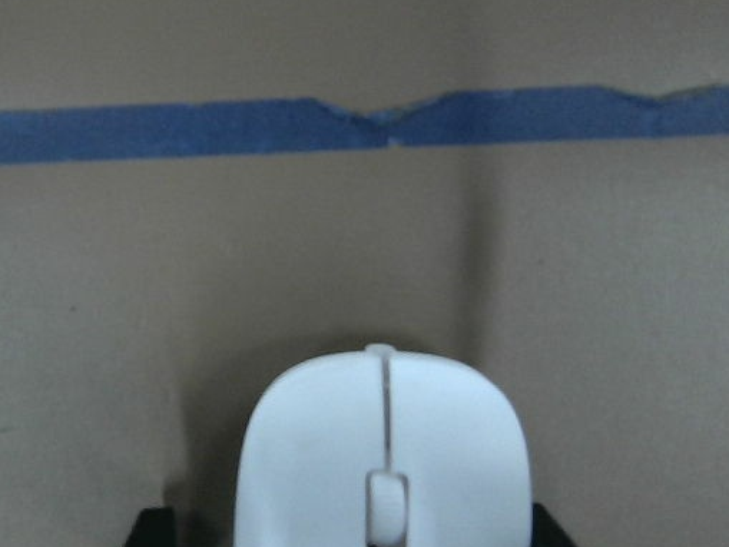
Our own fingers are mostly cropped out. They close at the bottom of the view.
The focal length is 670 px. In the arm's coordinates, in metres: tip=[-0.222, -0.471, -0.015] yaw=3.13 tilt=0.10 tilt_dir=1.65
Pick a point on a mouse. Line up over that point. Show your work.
Mouse: at (383, 487)
Where the gripper would land: (338, 530)
Gap right in the image ≈ 0.006 m
Gap up in the image ≈ 0.028 m
Image right, in the arm's axes = (cos(yaw), sin(yaw)) = (cos(3.13), sin(3.13)) = (-1.000, 0.012)
Image up, in the arm's axes = (-sin(yaw), cos(yaw)) = (-0.012, -1.000)
Move = gap right * image right + gap up * image up = 0.006 * (-1.000, 0.012) + 0.028 * (-0.012, -1.000) = (-0.006, -0.028) m
Goal = tip + move = (-0.222, -0.471) + (-0.006, -0.028) = (-0.228, -0.499) m
Length of the move = sqrt((-0.006)^2 + (-0.028)^2) = 0.029 m
Lined up already (within 0.02 m)? 0.029 >= 0.02, so no
